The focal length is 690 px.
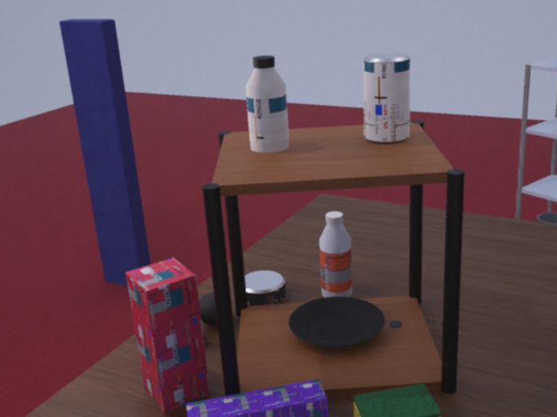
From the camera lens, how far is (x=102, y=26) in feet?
8.373

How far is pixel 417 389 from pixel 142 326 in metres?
0.385

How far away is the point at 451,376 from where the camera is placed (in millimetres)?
950

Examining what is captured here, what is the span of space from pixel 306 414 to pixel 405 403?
132 millimetres

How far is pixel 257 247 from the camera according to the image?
1.469 meters

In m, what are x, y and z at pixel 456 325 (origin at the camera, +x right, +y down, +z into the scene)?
(0.242, 0.160, 0.921)

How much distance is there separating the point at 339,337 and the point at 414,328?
0.125m

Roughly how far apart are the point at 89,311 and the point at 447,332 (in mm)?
2142

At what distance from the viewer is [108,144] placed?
274.5 cm

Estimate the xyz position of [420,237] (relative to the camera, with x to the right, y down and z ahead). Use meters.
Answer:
(0.241, 0.050, 1.152)

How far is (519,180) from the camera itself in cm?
211.5

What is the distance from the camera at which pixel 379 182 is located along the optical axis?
33.70 inches

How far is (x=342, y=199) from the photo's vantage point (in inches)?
67.03

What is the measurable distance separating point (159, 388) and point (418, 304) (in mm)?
466

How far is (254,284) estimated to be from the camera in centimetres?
123.8

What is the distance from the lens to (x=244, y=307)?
3.930ft

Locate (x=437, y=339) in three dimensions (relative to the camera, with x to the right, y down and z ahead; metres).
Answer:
(0.255, 0.211, 1.092)

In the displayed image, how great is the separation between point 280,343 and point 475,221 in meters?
0.646
